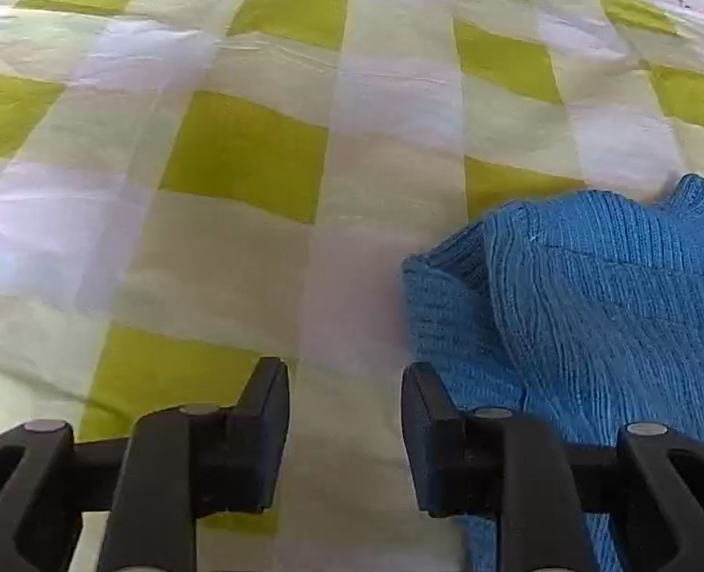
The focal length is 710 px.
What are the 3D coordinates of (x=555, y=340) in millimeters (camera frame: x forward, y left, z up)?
(203, -60, -17)

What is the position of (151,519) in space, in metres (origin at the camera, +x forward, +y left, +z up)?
(0.074, 0.022, -0.026)

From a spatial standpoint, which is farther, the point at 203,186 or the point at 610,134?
the point at 610,134

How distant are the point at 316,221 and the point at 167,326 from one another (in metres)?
0.067

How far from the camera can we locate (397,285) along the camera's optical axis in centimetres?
23.2

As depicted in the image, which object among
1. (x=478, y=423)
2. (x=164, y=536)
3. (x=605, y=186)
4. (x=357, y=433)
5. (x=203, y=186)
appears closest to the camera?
(x=164, y=536)

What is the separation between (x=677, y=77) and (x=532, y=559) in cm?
36.3

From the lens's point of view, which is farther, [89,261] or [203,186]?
[203,186]

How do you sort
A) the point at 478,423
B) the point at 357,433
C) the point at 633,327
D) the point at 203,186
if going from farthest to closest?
the point at 203,186, the point at 633,327, the point at 357,433, the point at 478,423

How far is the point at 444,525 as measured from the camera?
184 millimetres

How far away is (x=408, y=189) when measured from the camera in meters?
0.262

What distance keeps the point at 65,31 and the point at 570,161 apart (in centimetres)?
23.8

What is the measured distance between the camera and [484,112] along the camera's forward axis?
305mm

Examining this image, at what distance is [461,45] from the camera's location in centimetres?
34.0

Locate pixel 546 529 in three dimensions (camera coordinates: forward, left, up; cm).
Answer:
(7.3, -2.1, -2.7)

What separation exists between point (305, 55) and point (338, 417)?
0.180 metres

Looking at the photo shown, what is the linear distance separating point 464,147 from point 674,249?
95 mm

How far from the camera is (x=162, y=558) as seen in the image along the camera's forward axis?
6.7cm

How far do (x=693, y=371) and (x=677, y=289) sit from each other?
40 millimetres

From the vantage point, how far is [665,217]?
0.255 m

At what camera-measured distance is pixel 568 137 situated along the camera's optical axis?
0.308 meters

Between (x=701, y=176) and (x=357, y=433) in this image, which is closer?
(x=357, y=433)

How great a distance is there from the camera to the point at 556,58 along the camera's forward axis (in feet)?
1.164
